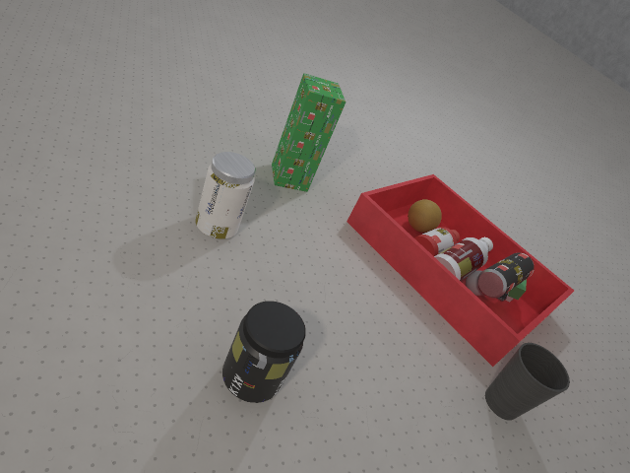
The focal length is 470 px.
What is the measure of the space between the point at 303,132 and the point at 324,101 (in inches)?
2.79

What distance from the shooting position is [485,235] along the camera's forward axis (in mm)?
1013

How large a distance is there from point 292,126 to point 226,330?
0.42 meters

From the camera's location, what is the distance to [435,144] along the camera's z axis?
1.41m

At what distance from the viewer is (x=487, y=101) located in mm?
1952

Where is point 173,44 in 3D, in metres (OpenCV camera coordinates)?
(-0.387, -0.524, 1.282)

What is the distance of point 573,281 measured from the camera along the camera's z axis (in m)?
1.10

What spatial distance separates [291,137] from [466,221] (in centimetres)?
43.6

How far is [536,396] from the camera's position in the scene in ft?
2.15

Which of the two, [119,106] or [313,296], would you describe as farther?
[119,106]

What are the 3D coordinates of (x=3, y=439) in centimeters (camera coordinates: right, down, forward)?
(-31.1, 20.2, 46.7)

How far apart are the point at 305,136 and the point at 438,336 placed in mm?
436

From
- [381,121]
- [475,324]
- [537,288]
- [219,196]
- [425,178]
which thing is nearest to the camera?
[219,196]

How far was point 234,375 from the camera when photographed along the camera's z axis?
56.4 cm

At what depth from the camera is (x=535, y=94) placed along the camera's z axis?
2336mm

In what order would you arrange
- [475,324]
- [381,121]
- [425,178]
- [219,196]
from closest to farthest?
[219,196], [475,324], [425,178], [381,121]

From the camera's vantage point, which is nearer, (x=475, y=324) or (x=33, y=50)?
(x=475, y=324)

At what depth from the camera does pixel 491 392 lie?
0.72 metres

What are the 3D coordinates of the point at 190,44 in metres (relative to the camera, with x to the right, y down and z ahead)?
(-0.351, -0.540, 1.321)

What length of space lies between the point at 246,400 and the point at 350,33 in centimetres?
177.7

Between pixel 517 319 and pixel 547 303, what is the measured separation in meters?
0.10

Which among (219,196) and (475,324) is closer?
(219,196)

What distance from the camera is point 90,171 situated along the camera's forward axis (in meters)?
0.80
